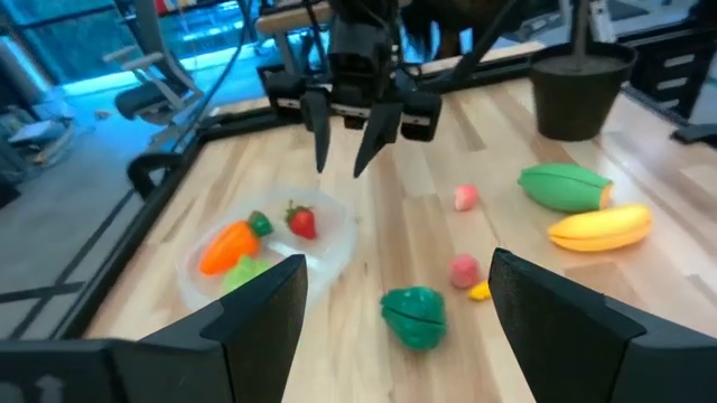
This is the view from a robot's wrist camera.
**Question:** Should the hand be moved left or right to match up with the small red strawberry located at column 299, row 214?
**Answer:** left

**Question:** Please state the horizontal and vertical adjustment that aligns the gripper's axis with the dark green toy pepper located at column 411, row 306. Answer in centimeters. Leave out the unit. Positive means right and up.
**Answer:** 2.8, -11.4

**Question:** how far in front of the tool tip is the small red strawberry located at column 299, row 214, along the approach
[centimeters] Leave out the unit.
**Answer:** 29.0

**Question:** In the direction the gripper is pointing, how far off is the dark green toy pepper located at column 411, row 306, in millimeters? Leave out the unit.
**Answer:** 142

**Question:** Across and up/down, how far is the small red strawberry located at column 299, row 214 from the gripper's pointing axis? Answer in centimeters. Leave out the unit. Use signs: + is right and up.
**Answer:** -8.3, -9.6

